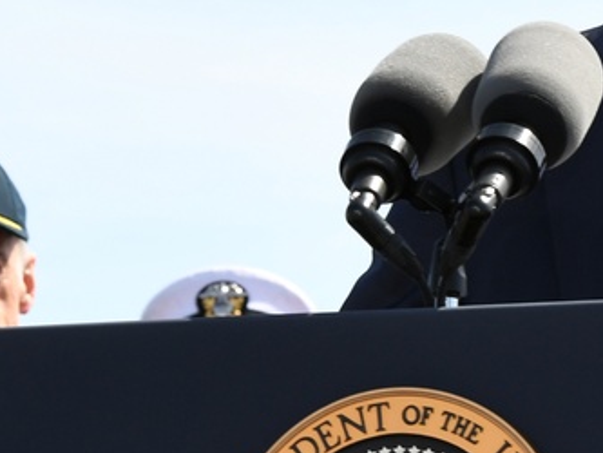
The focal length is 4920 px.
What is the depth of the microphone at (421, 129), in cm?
487.9
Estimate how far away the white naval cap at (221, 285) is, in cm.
1089.8
